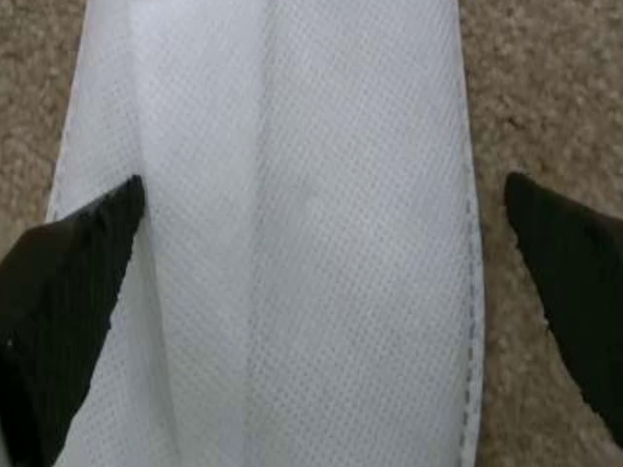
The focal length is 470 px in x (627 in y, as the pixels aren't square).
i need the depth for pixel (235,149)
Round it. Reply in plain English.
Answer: The depth of pixel (235,149) is 5in.
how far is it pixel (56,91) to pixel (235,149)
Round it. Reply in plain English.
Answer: The segment joining pixel (56,91) and pixel (235,149) has a length of 2in.
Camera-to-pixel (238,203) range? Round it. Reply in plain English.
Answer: The camera is separated from pixel (238,203) by 5in.
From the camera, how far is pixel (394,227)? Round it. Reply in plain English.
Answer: In camera coordinates, pixel (394,227) has a depth of 5in.
